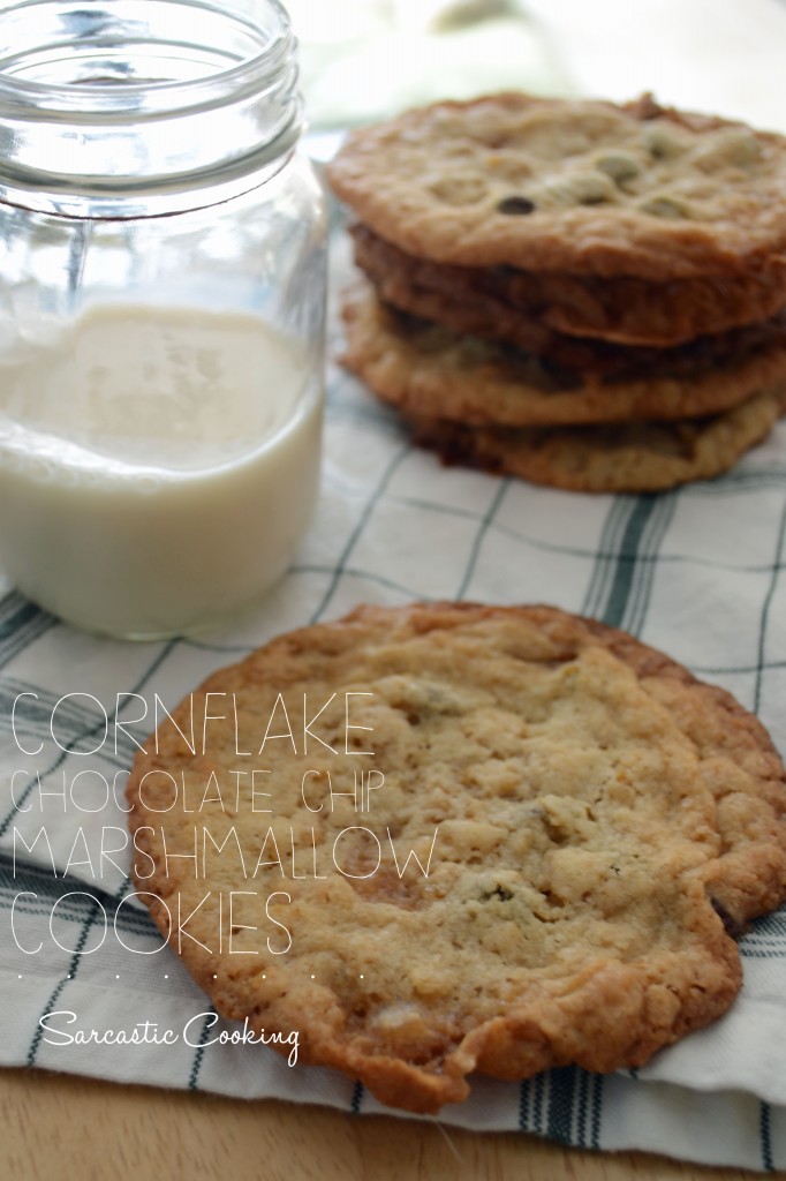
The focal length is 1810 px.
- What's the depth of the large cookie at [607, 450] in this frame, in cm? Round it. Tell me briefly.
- Measured from the camera, the large cookie at [607, 450] is 50 cm away.
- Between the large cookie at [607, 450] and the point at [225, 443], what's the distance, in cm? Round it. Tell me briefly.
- The large cookie at [607, 450] and the point at [225, 443] sit about 12 cm from each other.
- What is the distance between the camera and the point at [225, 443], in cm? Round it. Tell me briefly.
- The point at [225, 443] lies at roughly 43 cm from the camera.
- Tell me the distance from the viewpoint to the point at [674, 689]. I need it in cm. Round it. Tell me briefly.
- In camera coordinates, the point at [674, 689] has a depth of 42 cm.
